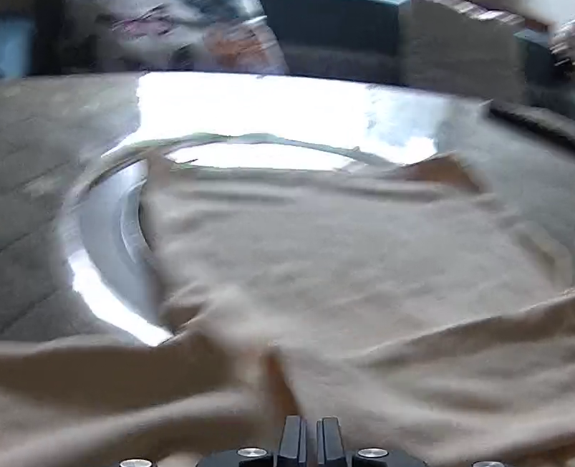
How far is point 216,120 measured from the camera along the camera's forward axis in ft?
1.622

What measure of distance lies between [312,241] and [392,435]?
0.168 meters

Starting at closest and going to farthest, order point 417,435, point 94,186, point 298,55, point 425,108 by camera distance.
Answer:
point 417,435 → point 94,186 → point 425,108 → point 298,55

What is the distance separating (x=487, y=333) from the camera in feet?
0.865

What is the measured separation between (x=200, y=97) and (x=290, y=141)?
0.441 ft

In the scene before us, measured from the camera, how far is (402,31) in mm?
1985

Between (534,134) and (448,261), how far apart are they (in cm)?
44.9

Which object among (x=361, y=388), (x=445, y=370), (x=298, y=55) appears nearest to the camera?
(x=361, y=388)

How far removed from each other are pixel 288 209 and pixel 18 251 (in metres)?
0.180

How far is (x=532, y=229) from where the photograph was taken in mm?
413

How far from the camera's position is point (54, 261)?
279mm

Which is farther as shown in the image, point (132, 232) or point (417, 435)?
point (132, 232)

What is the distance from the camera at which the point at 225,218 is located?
1.129 ft

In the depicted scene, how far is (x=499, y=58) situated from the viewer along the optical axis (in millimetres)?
2023

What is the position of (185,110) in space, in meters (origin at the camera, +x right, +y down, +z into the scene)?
(-0.100, -0.122, 0.507)

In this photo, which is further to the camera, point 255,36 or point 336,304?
point 255,36

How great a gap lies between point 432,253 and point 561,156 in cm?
40.6

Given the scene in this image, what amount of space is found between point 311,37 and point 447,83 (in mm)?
566

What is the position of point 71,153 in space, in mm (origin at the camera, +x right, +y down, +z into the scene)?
(-172, -67, 397)

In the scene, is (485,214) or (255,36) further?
(255,36)

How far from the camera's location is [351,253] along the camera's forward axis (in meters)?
0.333

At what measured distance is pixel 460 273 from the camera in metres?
0.330

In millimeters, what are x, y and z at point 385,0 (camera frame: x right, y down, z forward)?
(373, -932, 1941)
